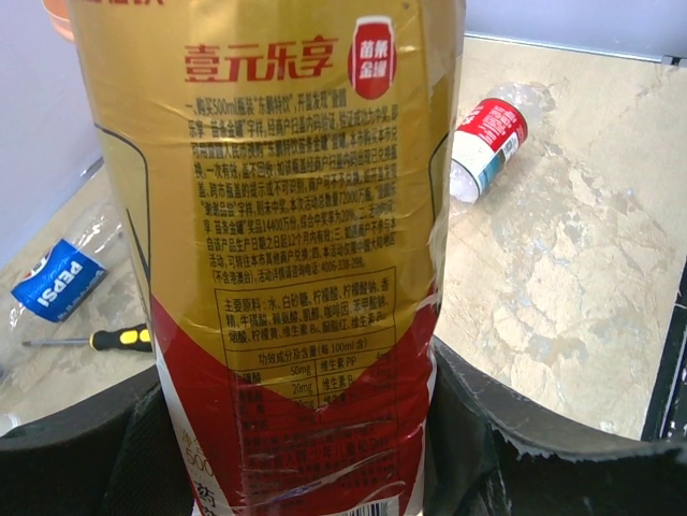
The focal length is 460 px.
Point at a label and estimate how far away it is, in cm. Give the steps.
Pixel: (54, 287)
Edges: (32, 312), (84, 253)
Size in the image = √((84 - 32)² + (312 - 253)²) = 79 px
True size ≈ 7.7 cm
Distance from the camera = focal length · true size / size in the image = 460 · 7.7 / 79 = 44.8 cm
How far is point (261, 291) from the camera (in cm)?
7.0
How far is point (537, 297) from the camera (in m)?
0.422
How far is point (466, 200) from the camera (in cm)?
49.2
